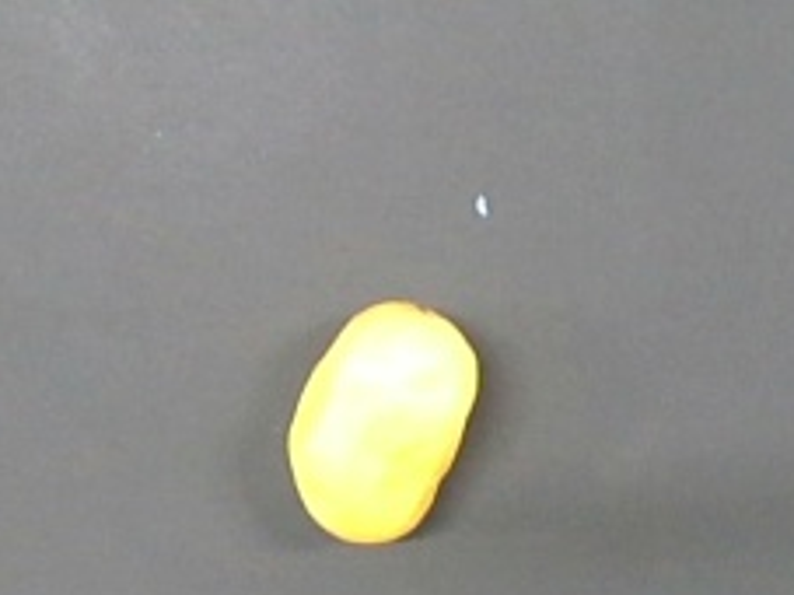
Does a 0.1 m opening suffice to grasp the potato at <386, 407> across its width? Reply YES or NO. YES
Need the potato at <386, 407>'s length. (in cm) approx. 8.9 cm
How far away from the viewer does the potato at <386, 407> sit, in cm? approx. 48.4 cm
